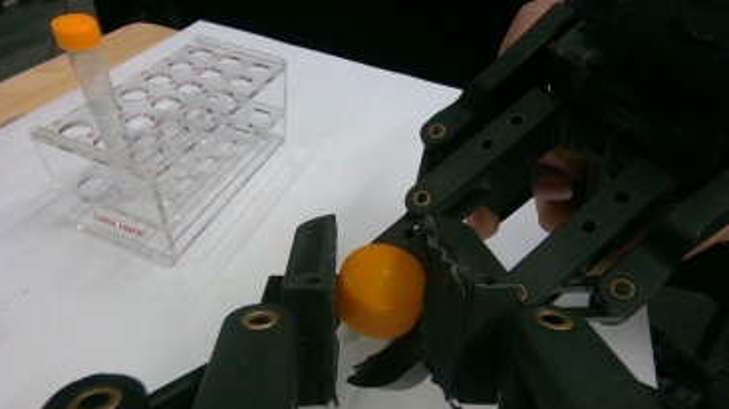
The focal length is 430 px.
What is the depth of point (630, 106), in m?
0.11
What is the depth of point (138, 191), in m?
0.26
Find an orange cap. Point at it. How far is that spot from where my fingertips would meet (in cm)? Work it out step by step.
Where the fingertips would meet: pixel (376, 267), depth ~ 11.4 cm
Orange cap: pixel (378, 292), depth ~ 9.1 cm
Ahead = object depth - fingertip depth = 9.1 - 11.4 = -2.3 cm
Right of the fingertips ~ -0.1 cm
Down from the fingertips ~ 0.4 cm
Straight-line distance = sqrt(ahead**2 + right**2 + down**2) = sqrt((-2.3)**2 + (-0.1)**2 + 0.4**2) = 2.3 cm
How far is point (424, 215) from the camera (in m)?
0.12
